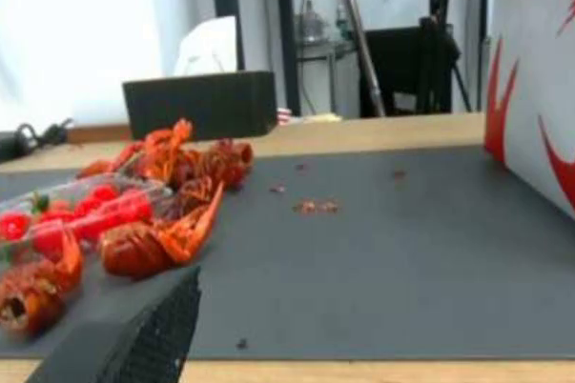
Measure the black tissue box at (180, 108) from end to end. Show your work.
True size ≈ 24.1 cm
Endpoints: (128, 113), (274, 101)
Size in pixels = √((274 - 128)² + (113 - 101)²) = 146 px
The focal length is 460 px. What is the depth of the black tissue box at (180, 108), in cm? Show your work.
Depth = focal length · true size / size in pixels = 460 · 24.1 / 146 = 75.9 cm
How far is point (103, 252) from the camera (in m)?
0.31
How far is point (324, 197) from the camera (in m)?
0.46
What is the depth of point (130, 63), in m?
0.83
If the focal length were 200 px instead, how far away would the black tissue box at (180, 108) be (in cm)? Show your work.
Depth = focal length · true size / size in pixels = 200 · 24.1 / 146 = 33.0 cm
